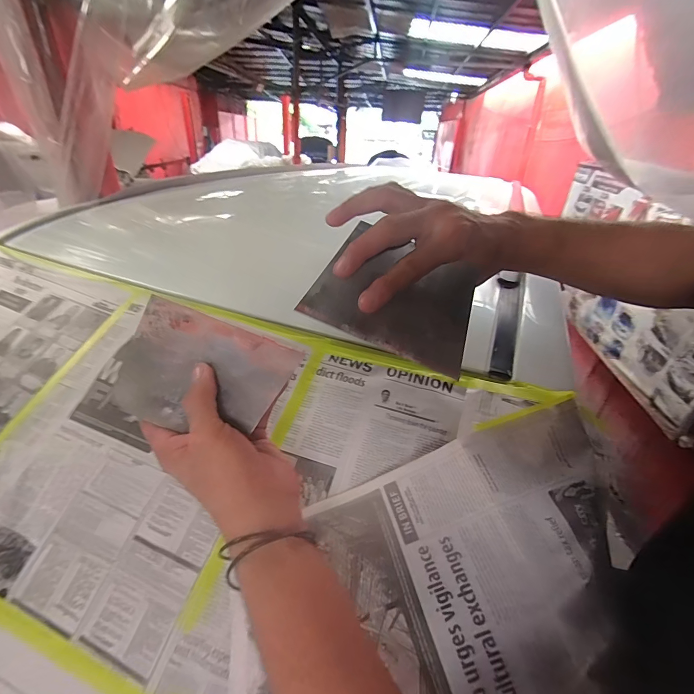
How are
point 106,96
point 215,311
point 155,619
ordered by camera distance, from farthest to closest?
point 106,96 > point 215,311 > point 155,619

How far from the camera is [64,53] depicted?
4.053 feet

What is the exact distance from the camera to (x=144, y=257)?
1.053 meters

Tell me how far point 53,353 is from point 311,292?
50.4 centimetres

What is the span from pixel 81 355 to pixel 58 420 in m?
0.102

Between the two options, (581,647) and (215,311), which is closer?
(581,647)

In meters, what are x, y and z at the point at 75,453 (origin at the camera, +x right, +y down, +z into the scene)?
(-0.357, 0.140, 0.475)

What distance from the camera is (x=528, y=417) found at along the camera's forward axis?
1.285 feet

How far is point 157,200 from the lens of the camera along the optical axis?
46.22 inches

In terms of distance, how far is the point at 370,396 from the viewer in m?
0.476

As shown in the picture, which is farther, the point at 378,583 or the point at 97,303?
the point at 97,303

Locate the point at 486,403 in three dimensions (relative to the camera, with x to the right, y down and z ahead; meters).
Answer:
(0.172, 0.070, 0.449)

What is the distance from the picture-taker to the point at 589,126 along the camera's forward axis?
4.078 ft

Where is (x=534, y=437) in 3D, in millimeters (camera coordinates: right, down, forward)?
(201, 97, 387)

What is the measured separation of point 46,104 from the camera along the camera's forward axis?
4.223ft

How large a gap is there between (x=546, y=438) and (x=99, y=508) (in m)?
0.517

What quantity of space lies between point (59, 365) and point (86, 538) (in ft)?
0.900

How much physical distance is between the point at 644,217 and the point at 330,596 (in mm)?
2234

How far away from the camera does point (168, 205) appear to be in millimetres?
1190

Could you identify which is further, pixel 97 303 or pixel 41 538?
pixel 97 303

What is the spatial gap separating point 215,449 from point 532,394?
1.226 ft

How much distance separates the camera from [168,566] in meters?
0.394

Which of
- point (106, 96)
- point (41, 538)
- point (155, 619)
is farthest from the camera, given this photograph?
point (106, 96)
